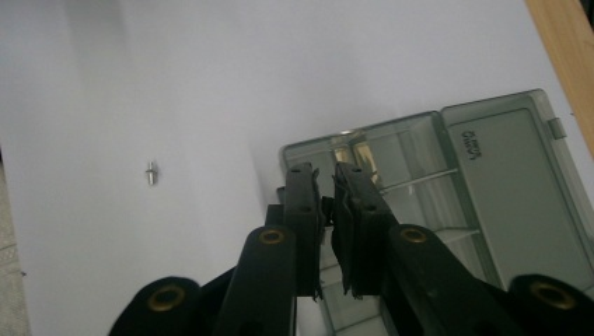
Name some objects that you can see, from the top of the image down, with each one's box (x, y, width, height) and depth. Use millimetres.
small brass metal part: [401, 228, 26, 16], 85 mm
small brass metal part: [259, 230, 25, 15], 86 mm
small brass metal part: [530, 281, 47, 30], 69 mm
small brass metal part: [147, 284, 38, 28], 68 mm

